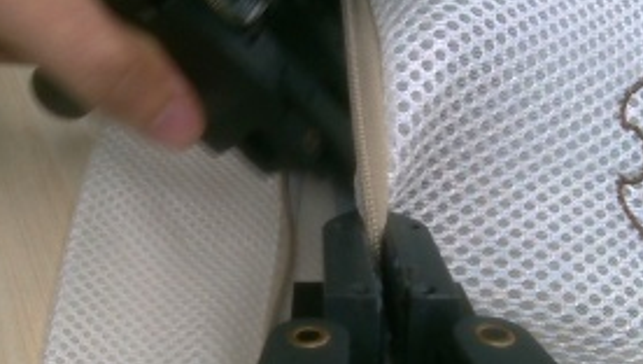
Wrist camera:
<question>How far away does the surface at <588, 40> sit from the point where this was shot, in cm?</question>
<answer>The depth is 13.0 cm.</answer>
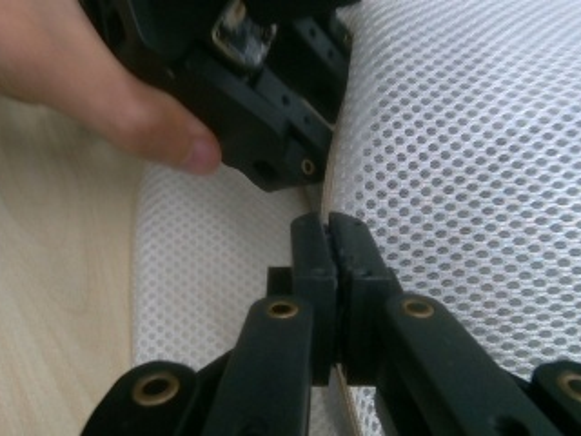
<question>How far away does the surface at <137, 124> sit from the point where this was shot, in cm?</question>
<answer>The depth is 10.7 cm.</answer>
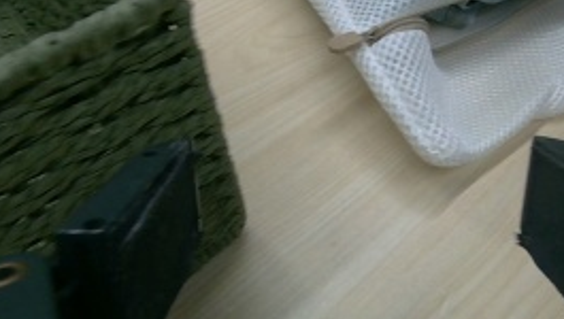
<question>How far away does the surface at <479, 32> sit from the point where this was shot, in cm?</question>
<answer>The depth is 27.2 cm.</answer>
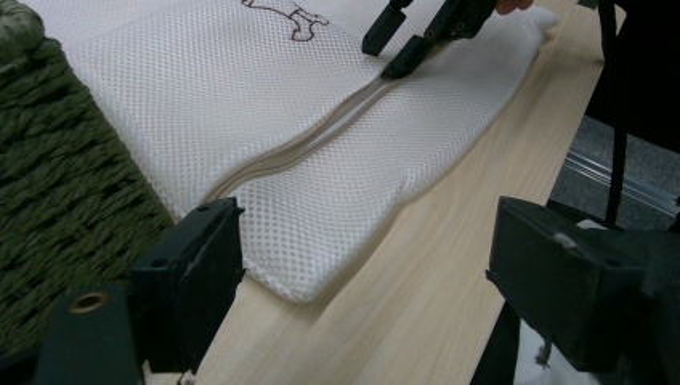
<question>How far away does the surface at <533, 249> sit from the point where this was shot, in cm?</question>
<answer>The depth is 7.9 cm.</answer>
